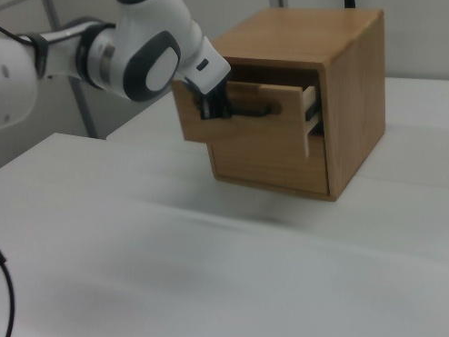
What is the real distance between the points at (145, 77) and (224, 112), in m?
0.293
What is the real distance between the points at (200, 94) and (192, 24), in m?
0.147
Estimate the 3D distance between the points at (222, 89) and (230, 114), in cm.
6.1
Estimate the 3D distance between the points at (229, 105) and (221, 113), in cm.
7.1
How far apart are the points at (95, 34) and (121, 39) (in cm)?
5.9
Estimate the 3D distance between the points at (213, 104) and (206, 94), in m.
0.057
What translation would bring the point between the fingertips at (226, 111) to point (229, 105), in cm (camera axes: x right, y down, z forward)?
0.6, -1.0, -0.3
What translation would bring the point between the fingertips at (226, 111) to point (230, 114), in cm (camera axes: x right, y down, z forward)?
0.9, 1.0, -1.6
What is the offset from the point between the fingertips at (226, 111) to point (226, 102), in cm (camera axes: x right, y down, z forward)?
0.1, -1.6, -1.6
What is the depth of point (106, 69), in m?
0.805
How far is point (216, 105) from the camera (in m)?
1.063
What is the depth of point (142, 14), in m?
0.782
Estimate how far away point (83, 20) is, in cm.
85.7
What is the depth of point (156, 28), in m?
0.802
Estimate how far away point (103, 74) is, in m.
0.814
